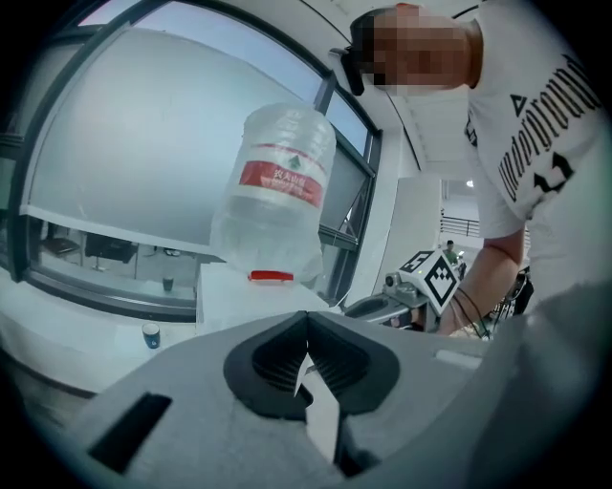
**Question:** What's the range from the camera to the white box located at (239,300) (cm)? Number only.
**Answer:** 25.2

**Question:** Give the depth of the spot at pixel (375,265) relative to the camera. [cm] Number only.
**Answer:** 131.4

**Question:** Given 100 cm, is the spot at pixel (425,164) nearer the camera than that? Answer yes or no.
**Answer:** No.

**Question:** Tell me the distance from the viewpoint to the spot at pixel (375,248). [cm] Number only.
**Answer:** 135.0

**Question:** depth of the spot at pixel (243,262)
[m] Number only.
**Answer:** 0.300

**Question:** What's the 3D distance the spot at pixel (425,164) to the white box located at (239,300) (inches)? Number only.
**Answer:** 128.1

